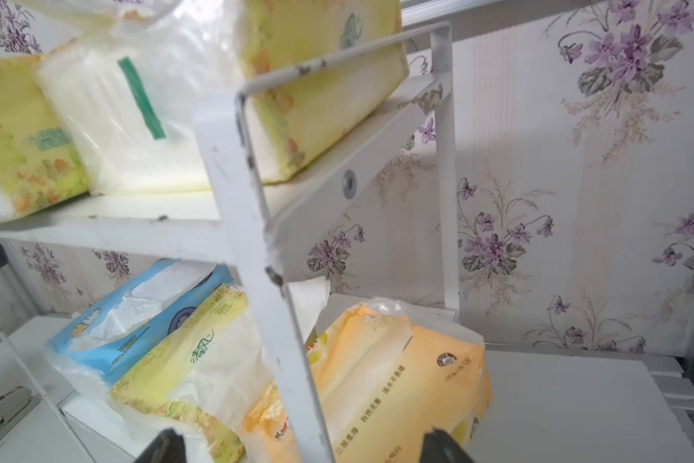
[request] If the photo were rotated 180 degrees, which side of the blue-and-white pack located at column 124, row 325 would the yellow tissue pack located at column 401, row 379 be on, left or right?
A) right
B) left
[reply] B) left
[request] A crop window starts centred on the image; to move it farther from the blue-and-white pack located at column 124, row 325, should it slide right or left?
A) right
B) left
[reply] A) right
